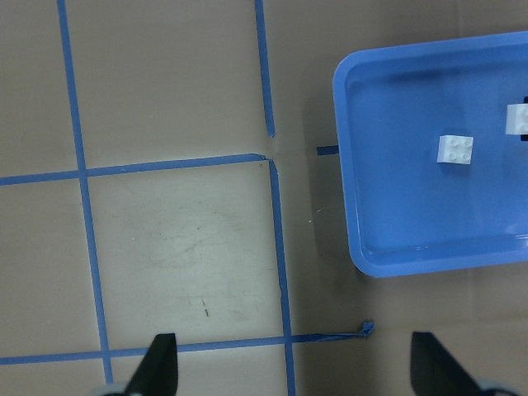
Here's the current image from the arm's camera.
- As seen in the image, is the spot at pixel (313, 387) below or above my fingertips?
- Below
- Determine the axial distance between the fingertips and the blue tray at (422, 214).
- 32.4cm
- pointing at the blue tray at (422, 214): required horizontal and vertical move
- Right 18.2cm / up 0.2cm
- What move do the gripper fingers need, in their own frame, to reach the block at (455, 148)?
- Right 21.0cm / up 8.4cm / forward 30.7cm
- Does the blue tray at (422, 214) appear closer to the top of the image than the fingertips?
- Yes
